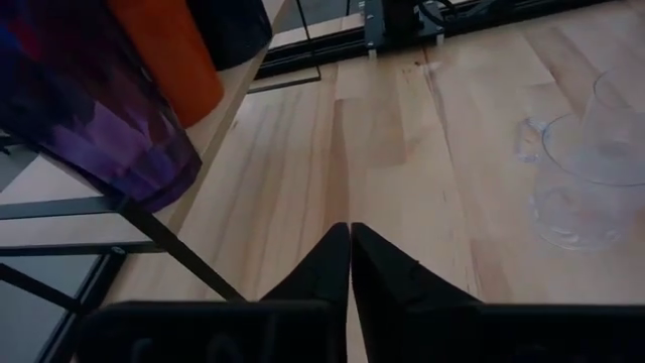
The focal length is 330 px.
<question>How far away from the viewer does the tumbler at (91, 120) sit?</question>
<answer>16.2 centimeters.</answer>
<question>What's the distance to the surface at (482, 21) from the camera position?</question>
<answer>It's about 50.7 centimeters away.</answer>
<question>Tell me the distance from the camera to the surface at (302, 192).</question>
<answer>The camera is 38.6 centimeters from the surface at (302, 192).</answer>
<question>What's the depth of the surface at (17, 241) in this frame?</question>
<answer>The surface at (17, 241) sits about 22.0 centimeters away.</answer>
